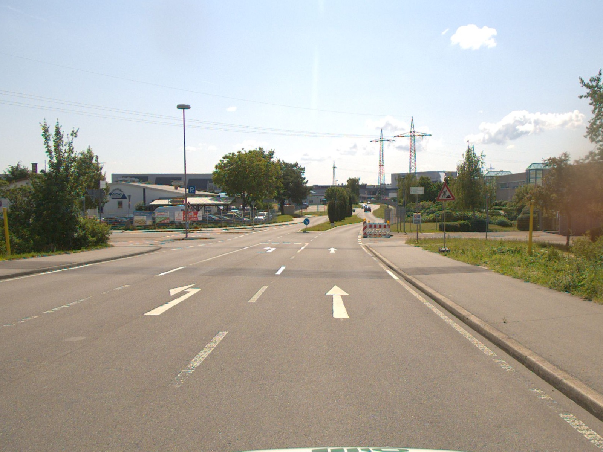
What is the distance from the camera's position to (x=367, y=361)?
22.3 feet

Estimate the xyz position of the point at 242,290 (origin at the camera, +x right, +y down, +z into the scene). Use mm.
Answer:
(-1305, 1361, 13595)

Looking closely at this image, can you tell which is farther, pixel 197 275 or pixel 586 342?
pixel 197 275

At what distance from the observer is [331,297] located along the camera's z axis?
1238 cm

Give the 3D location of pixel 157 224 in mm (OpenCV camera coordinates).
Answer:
(-15615, -170, 66818)

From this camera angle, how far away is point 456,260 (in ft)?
68.3

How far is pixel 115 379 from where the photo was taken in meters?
5.91

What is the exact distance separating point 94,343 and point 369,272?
12065mm

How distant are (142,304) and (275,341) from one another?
426 cm

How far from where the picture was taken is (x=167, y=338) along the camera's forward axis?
26.6 ft

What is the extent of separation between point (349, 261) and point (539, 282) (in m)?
10.5

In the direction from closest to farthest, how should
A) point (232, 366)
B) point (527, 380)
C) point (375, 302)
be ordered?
point (527, 380) < point (232, 366) < point (375, 302)

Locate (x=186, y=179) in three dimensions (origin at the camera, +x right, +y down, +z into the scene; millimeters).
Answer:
(-9410, -3595, 50308)

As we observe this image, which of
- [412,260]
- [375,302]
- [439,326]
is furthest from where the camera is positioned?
[412,260]

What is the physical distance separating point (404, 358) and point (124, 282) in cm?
1016

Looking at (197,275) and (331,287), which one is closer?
(331,287)

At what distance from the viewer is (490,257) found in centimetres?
2181

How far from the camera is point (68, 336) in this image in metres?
8.20

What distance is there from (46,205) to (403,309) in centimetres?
2053

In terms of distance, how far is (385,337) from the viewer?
8.17m

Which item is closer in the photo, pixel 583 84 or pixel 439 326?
pixel 439 326

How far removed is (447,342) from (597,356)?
191 cm

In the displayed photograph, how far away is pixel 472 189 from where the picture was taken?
6189 centimetres
